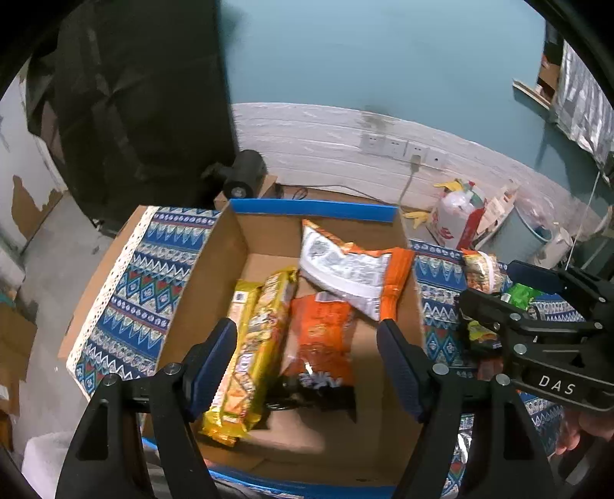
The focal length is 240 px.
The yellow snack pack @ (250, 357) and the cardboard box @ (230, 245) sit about 153mm from each other.
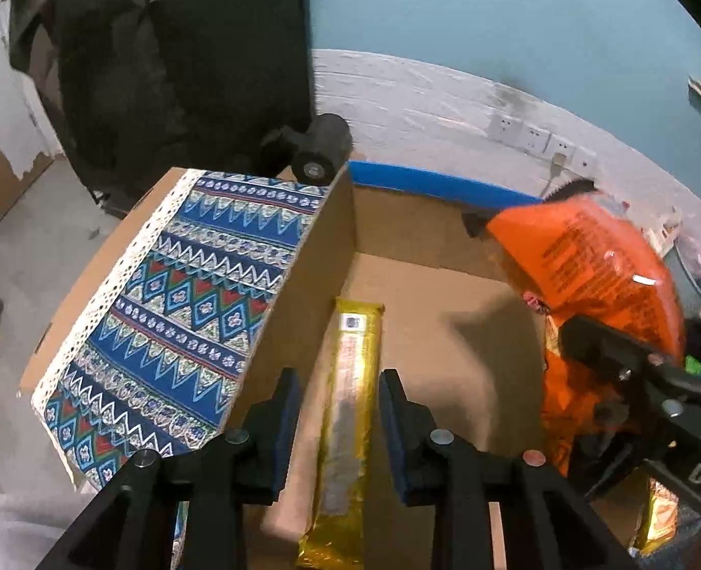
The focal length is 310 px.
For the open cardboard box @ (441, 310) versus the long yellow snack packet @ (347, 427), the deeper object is the open cardboard box.
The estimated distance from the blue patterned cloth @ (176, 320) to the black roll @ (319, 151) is 572mm.
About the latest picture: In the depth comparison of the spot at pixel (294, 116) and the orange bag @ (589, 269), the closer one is the orange bag @ (589, 269).
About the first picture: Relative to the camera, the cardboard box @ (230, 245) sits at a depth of 312mm.
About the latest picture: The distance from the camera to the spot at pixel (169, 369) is 255mm.
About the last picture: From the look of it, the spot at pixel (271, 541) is 165mm from the camera.
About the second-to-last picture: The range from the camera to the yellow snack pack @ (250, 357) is 231mm.
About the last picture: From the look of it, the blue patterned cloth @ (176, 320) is 286mm from the camera.
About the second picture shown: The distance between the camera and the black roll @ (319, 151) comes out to 716mm.
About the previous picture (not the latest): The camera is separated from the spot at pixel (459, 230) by 692mm.
